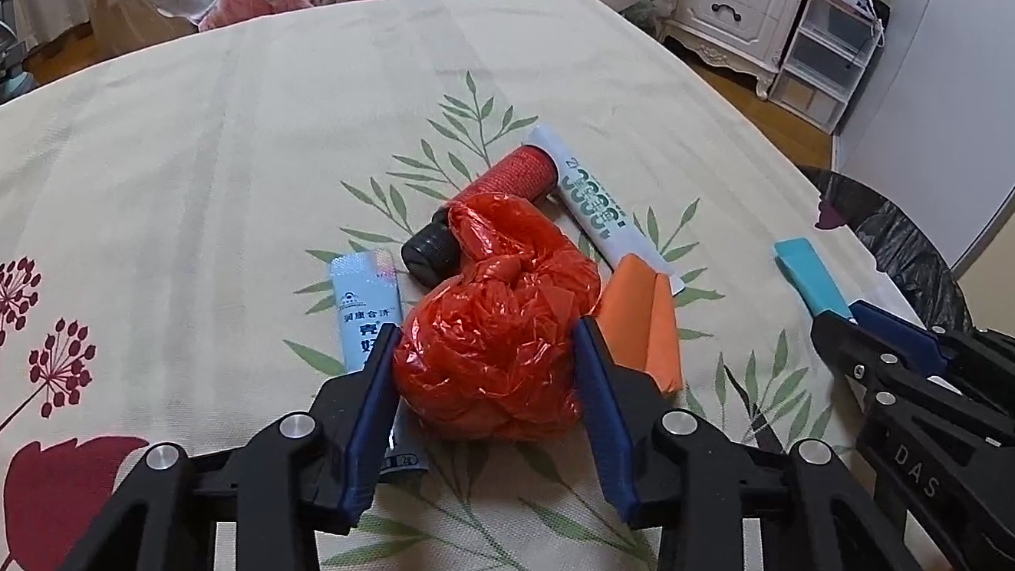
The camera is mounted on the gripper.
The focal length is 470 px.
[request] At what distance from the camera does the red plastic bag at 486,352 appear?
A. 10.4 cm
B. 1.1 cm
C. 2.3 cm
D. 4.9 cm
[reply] A. 10.4 cm
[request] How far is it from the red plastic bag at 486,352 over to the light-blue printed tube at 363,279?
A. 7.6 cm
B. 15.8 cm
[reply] A. 7.6 cm
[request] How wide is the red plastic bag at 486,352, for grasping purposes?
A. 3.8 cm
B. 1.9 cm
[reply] A. 3.8 cm
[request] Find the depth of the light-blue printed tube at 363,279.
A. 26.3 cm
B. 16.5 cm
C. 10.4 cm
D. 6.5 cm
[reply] B. 16.5 cm
